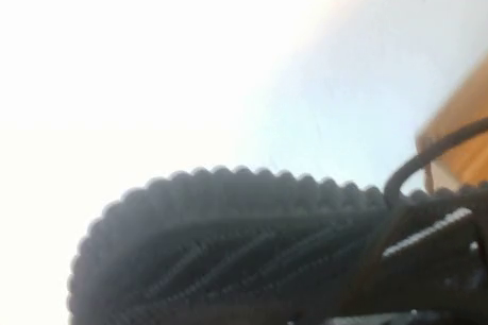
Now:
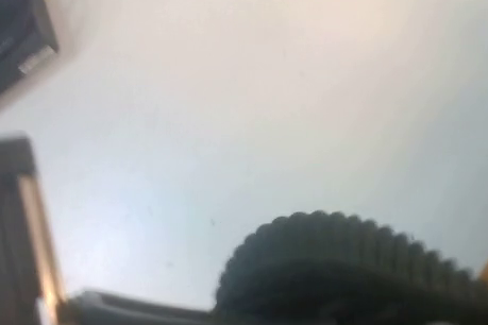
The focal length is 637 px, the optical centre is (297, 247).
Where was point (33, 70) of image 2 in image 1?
out of view
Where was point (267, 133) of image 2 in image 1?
out of view
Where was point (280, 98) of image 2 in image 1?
out of view
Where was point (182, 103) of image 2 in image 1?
out of view
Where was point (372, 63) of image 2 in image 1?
out of view
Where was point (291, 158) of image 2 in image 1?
out of view
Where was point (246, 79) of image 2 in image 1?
out of view
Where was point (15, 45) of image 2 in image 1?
out of view
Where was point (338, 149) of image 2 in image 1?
out of view
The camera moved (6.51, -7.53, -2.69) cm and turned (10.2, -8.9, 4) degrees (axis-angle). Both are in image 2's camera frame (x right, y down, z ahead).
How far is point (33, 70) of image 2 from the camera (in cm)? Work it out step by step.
Same point in image 1: out of view, so can't triangulate
Depth by eye ≈ 66.1 cm
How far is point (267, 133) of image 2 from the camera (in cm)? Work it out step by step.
Same point in image 1: out of view, so can't triangulate
Depth by eye ≈ 54.0 cm
